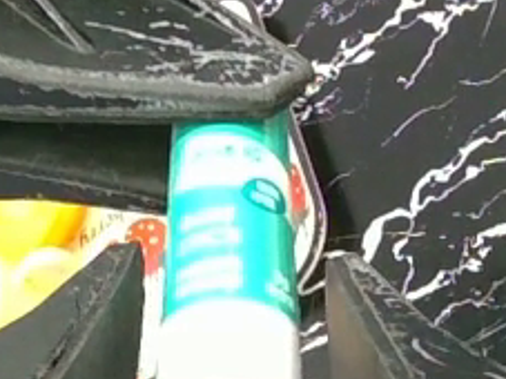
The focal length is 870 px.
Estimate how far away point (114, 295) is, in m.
0.125
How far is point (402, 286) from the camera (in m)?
0.485
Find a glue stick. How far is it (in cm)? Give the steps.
Location: (232, 264)
Edges: (160, 285), (296, 282)
Apparent size = sqrt((296 - 160)^2 + (285 - 282)^2) = 136 px
Physical size ≈ 1.8 cm
Depth = focal length * physical size / apparent size = 870 * 1.8 / 136 = 11.5 cm
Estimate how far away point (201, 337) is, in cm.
11.0
